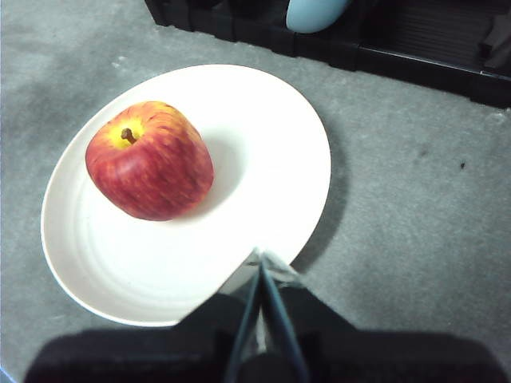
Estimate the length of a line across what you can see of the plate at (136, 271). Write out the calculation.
Actual span ~ 19.5 cm
Edge pixels: (47, 262), (318, 117)
Span in the image = sqrt((318 - 47)**2 + (262 - 117)**2) = 307 px
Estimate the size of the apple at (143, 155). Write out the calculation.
Actual span ~ 7.4 cm
Edge pixels: (114, 118), (188, 210)
Span in the image = sqrt((188 - 114)**2 + (210 - 118)**2) = 118 px
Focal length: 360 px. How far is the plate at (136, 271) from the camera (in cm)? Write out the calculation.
Distance = focal length * actual span / span in the image = 360 * 19.5 / 307 = 22.9 cm
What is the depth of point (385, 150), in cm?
25.1
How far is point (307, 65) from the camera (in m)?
0.307
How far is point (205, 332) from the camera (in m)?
0.058
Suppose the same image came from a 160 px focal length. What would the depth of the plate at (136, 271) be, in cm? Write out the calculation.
Distance = focal length * actual span / span in the image = 160 * 19.5 / 307 = 10.2 cm
